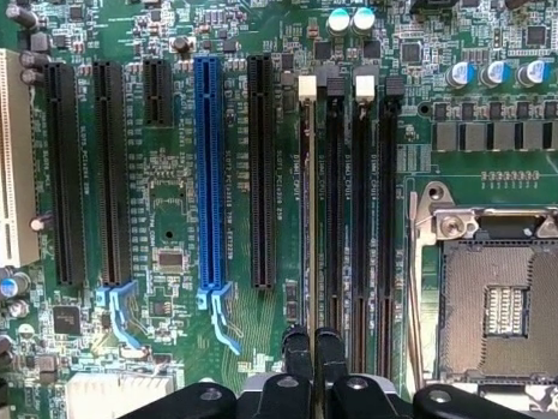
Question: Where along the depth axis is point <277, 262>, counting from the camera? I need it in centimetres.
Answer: Around 19.3 centimetres.

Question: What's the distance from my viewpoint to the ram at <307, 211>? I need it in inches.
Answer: Around 7.4 inches.

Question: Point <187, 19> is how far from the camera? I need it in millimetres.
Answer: Around 185 millimetres.

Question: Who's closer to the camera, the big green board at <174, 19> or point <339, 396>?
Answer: Point <339, 396>.

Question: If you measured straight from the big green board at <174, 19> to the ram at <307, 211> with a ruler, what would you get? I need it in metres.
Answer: Around 0.093 metres.

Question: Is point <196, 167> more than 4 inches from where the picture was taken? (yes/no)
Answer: Yes.

